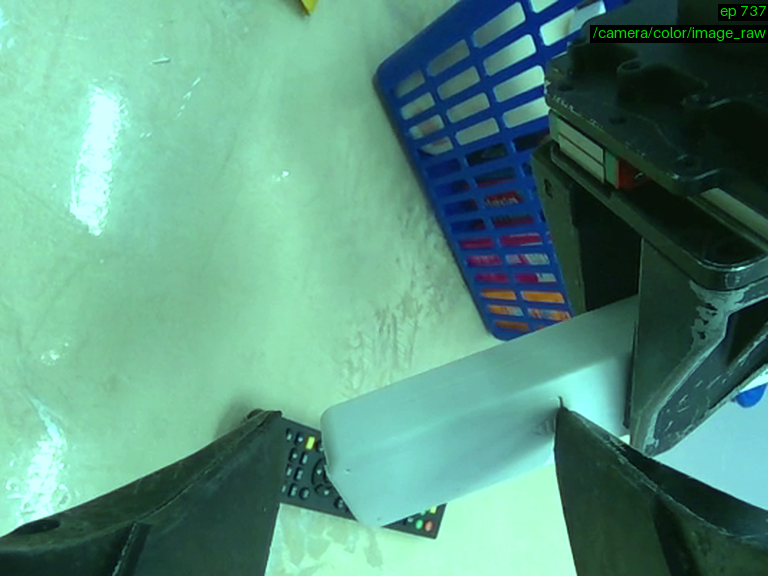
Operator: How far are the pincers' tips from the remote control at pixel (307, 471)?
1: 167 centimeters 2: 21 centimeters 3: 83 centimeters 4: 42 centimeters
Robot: 2
